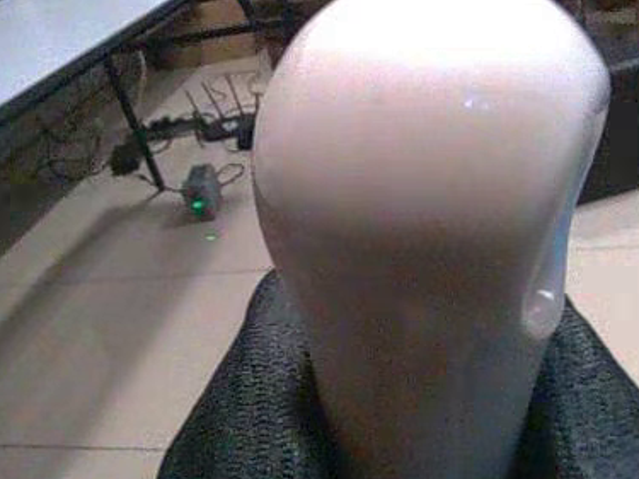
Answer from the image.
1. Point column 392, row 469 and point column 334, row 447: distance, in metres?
0.006 meters
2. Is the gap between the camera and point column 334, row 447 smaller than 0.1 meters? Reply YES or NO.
YES
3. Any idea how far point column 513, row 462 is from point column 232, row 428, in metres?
0.026 meters
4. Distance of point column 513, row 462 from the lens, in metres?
0.064 meters
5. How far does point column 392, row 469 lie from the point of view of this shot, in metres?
0.060 meters
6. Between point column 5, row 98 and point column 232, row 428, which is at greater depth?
point column 5, row 98
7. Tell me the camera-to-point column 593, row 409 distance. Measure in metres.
0.062 meters
